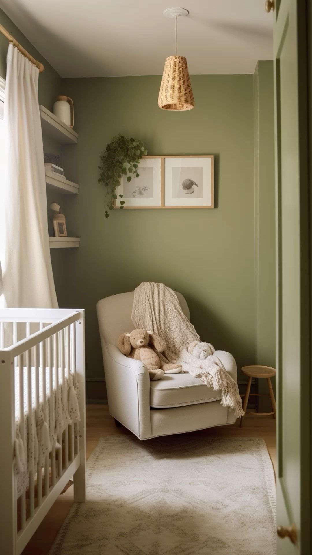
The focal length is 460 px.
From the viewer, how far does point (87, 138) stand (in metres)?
3.66

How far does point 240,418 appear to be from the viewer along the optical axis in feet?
10.7

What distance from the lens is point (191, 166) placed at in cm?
357

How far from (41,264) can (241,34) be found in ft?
6.14

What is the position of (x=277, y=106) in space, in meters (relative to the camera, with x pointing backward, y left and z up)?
(-1.02, -0.27, 0.38)

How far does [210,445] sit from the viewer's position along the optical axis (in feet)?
9.41

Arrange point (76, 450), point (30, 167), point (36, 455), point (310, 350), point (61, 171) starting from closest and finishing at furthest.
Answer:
1. point (310, 350)
2. point (36, 455)
3. point (76, 450)
4. point (30, 167)
5. point (61, 171)

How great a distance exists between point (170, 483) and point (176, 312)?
48.7 inches

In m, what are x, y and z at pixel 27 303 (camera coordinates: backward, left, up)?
(-2.57, 0.71, -0.15)

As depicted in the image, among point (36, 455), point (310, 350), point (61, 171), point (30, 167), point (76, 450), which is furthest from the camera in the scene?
point (61, 171)

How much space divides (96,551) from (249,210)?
257 cm

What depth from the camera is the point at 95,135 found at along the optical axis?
3658mm

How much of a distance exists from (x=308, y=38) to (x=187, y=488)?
7.15 ft

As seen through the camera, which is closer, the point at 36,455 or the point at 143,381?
the point at 36,455

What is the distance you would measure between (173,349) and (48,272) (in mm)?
1047

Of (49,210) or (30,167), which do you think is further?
(49,210)

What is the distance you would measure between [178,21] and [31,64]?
2.94ft

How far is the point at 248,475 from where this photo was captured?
2.48 m

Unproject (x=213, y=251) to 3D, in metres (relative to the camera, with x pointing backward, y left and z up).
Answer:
(-3.63, -0.45, 0.21)

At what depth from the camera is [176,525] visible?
2.01 m

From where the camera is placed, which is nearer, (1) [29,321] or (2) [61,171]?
(1) [29,321]

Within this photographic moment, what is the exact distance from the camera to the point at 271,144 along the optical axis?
3357 mm

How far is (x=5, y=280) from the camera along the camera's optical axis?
7.98 ft
